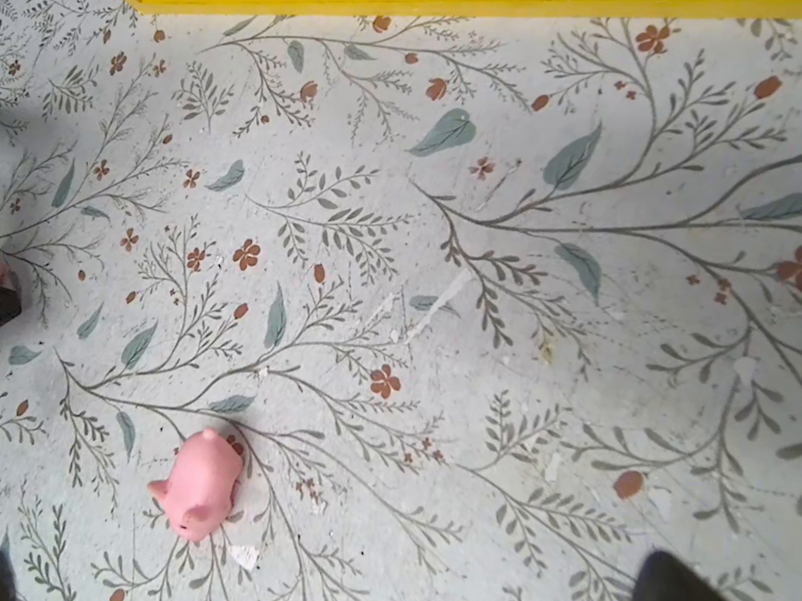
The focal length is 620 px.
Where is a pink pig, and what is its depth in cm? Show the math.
Pixel: (192, 495)
Edge pixels: (174, 464), (230, 511)
Apparent size = sqrt((230 - 174)^2 + (511 - 464)^2) = 73 px
True size ≈ 3.3 cm
Distance from the camera = focal length * true size / apparent size = 620 * 3.3 / 73 = 28.0 cm
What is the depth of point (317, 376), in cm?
29.7
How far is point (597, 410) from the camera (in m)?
0.235
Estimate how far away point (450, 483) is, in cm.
25.3
